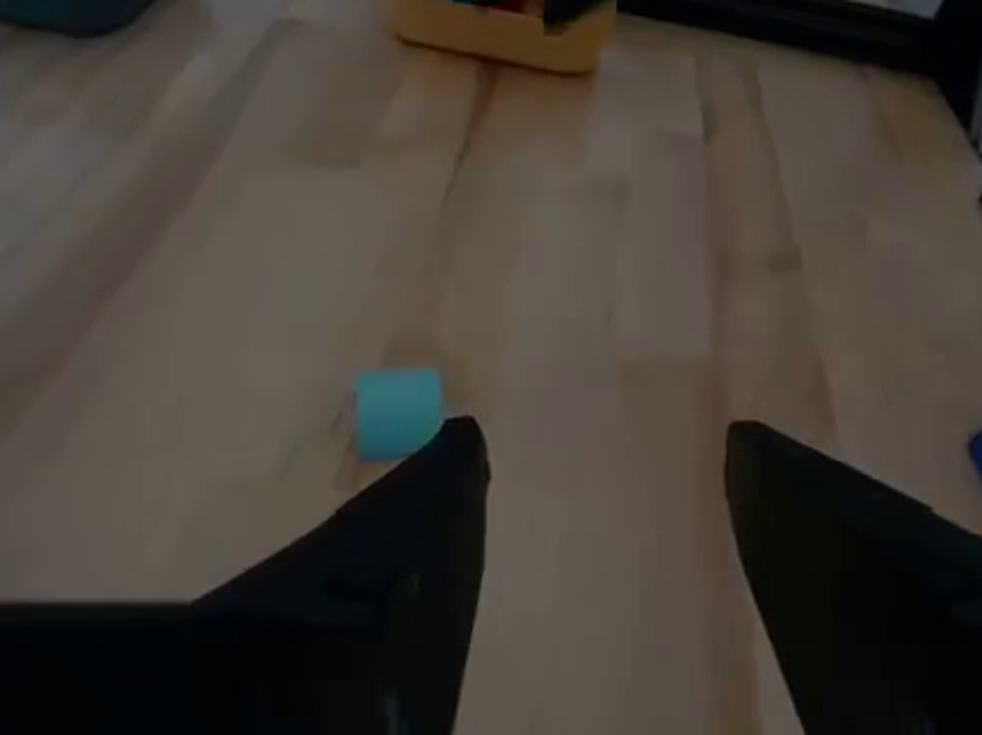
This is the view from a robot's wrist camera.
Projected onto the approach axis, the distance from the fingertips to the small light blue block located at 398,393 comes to 0.137 m.
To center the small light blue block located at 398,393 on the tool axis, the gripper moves 0.063 m left and 0.052 m down.
